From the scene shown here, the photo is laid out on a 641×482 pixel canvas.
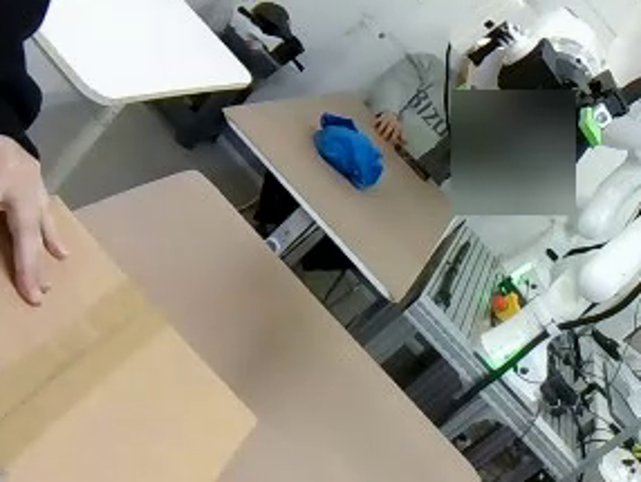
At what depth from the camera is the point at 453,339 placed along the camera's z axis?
1795 mm

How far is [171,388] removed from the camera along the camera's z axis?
1.896 ft

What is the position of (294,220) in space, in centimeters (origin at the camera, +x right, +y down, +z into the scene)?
(-6.0, -4.7, 185.7)

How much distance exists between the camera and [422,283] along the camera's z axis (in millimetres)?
1913

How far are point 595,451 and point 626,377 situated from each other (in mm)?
748

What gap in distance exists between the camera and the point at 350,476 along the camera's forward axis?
2.835 ft

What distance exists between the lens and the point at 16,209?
53.9cm

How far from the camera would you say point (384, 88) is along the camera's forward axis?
3.062 m

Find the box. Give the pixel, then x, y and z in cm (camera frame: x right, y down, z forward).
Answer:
[68, 413], at (-16.2, 10.4, 49.3)

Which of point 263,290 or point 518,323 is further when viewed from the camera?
point 518,323

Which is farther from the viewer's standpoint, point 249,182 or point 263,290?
point 249,182

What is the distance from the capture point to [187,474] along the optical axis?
529mm

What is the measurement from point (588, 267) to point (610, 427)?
21.26 inches

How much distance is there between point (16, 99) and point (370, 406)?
0.600 meters

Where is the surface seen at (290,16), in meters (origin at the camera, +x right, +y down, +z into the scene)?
(-0.145, -0.926, 3.296)

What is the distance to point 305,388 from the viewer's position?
3.033 feet

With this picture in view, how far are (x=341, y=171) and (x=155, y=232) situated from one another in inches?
42.41

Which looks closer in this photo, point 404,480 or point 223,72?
point 404,480
